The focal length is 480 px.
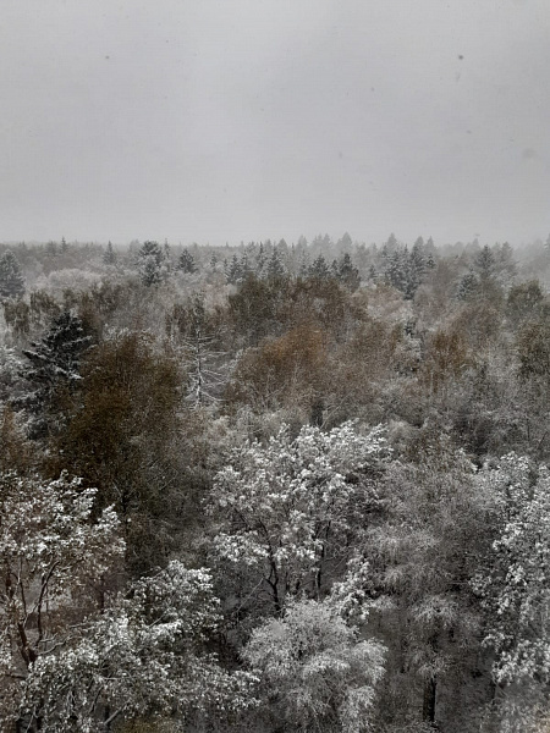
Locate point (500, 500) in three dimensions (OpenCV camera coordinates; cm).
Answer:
(720, 427, 1532)

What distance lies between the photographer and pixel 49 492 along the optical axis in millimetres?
11312

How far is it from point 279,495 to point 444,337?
19030mm

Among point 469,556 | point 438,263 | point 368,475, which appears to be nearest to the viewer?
point 469,556

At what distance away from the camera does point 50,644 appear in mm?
12773

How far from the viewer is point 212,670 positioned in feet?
44.7

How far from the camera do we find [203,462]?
18078 millimetres

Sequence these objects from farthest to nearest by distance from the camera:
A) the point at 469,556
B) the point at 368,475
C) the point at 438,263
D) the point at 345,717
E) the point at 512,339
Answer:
1. the point at 438,263
2. the point at 512,339
3. the point at 368,475
4. the point at 469,556
5. the point at 345,717

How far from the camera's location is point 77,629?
1139 centimetres

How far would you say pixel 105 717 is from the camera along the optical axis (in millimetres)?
14969

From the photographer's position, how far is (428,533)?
15164mm

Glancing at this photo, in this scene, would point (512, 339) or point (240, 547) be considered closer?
point (240, 547)

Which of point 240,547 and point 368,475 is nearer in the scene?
point 240,547

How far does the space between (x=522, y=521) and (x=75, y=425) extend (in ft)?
46.0

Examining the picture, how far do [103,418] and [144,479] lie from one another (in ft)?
8.14

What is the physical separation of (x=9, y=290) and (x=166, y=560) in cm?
7447

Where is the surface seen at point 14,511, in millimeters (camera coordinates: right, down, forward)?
(-5890, 3269, 10828)

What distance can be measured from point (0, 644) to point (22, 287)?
80154 millimetres

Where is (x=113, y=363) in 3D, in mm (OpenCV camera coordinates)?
(-5939, -112, 17594)

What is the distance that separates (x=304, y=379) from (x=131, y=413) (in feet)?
42.1

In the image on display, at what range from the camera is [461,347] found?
3014 cm

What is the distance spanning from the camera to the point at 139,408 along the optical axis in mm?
16391

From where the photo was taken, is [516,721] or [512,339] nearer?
[516,721]
